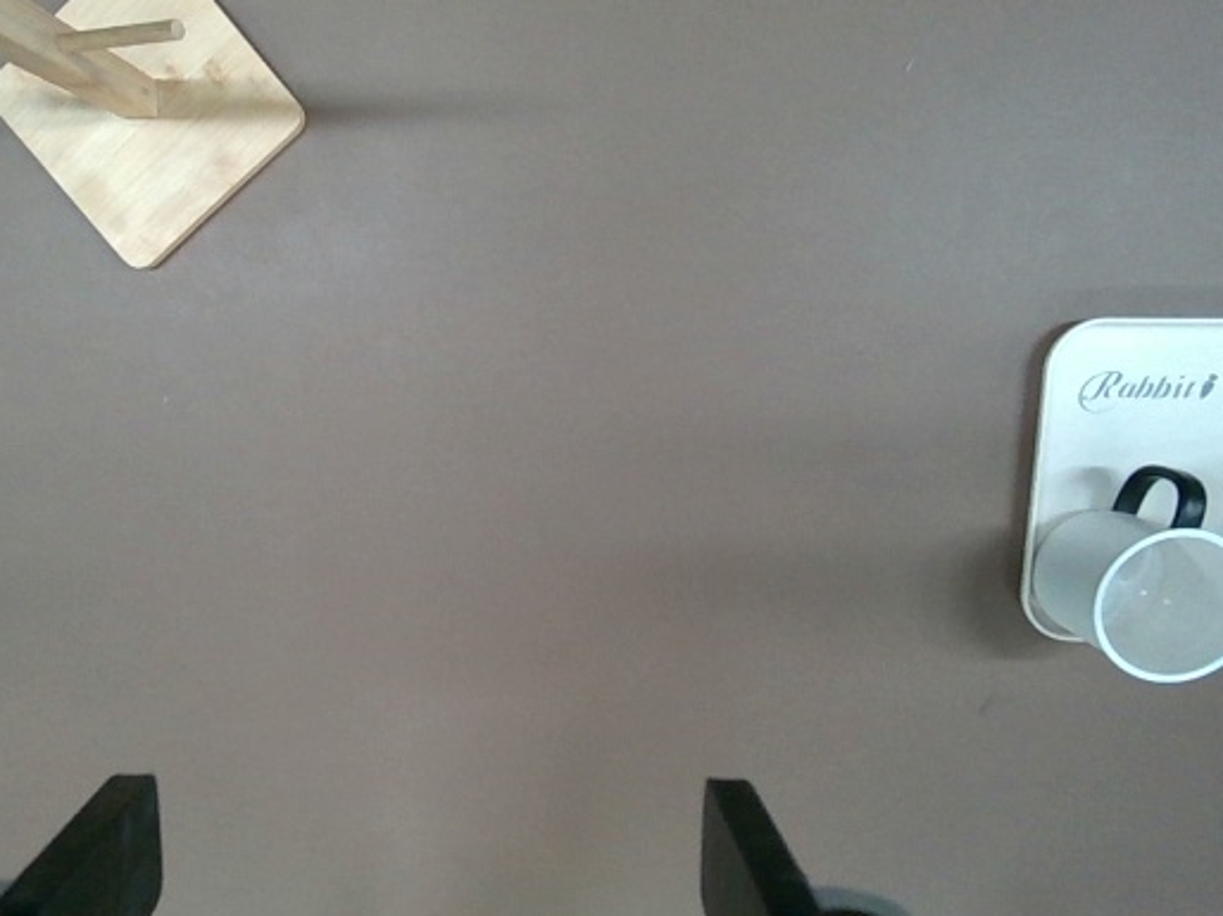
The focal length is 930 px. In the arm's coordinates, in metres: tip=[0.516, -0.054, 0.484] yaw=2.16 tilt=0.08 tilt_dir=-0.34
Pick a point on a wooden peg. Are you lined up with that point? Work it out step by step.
Wooden peg: at (165, 29)
Spot straight below the gripper: (517, 475)
Gap right in the picture: about -0.165 m
Gap up in the picture: about 0.245 m
Picture right, in the arm's axes = (cos(yaw), sin(yaw)) = (cos(2.16), sin(2.16)) = (-0.556, 0.831)
Picture up, in the arm's axes = (-sin(yaw), cos(yaw)) = (-0.831, -0.556)
Move = gap right * picture right + gap up * picture up = -0.165 * (-0.556, 0.831) + 0.245 * (-0.831, -0.556) = (-0.112, -0.273) m
New position = tip + move = (0.516, -0.054) + (-0.112, -0.273) = (0.404, -0.327) m
Distance to move = sqrt((-0.112)^2 + (-0.273)^2) = 0.295 m
Lined up (within 0.02 m)? 0.295 >= 0.02, so no
